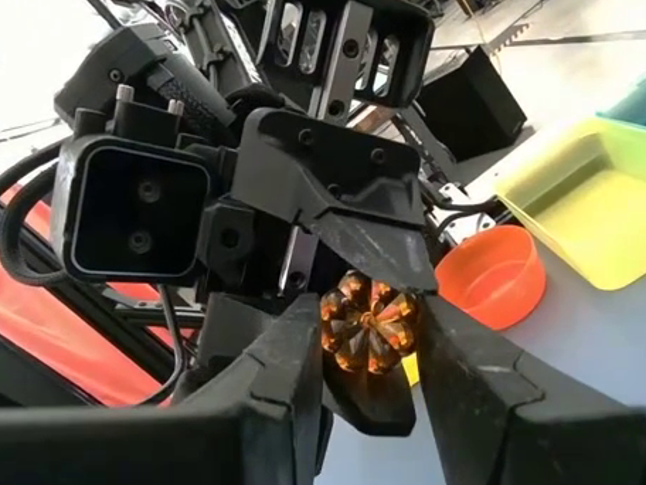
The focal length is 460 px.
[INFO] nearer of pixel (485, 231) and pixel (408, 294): Pixel (408, 294).
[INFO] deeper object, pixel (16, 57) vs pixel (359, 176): Pixel (16, 57).
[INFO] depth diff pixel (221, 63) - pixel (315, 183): 22.7 centimeters.
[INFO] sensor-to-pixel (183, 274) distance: 17.8 centimeters.
